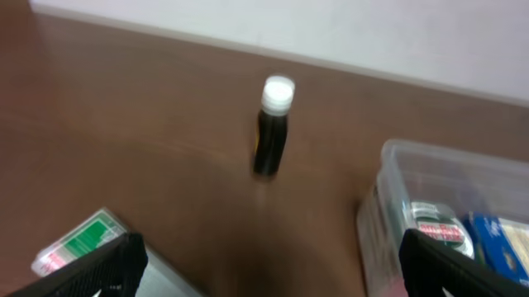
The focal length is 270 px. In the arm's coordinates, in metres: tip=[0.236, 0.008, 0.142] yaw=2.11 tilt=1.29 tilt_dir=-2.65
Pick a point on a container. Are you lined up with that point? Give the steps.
Container: at (469, 181)
Going straight down, the gripper lands: below the picture
Error right in the picture ≈ 0.213 m
Error up in the picture ≈ 0.123 m
Picture right, in the arm's axes = (cos(yaw), sin(yaw)) = (cos(2.11), sin(2.11)) = (-0.513, 0.858)
Picture up, in the arm's axes = (-sin(yaw), cos(yaw)) = (-0.858, -0.513)
Move = error right × picture right + error up × picture up = 0.213 × (-0.513, 0.858) + 0.123 × (-0.858, -0.513) = (-0.215, 0.120) m
Goal = tip + move = (0.236, 0.008) + (-0.215, 0.120) = (0.021, 0.128) m
Distance to move = √((-0.215)² + 0.120²) = 0.246 m
Lined up (within 0.02 m)? 0.246 ≥ 0.02, so no
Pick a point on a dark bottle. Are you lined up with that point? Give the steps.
Dark bottle: at (278, 91)
Going straight down, the gripper lands: below the picture
Error right in the picture ≈ 0.018 m
Error up in the picture ≈ 0.178 m
Picture right, in the arm's axes = (cos(yaw), sin(yaw)) = (cos(2.11), sin(2.11)) = (-0.513, 0.858)
Picture up, in the arm's axes = (-sin(yaw), cos(yaw)) = (-0.858, -0.513)
Move = error right × picture right + error up × picture up = 0.018 × (-0.513, 0.858) + 0.178 × (-0.858, -0.513) = (-0.162, -0.076) m
Goal = tip + move = (0.236, 0.008) + (-0.162, -0.076) = (0.074, -0.068) m
Distance to move = √((-0.162)² + (-0.076)²) = 0.179 m
Lined up (within 0.02 m)? 0.179 ≥ 0.02, so no
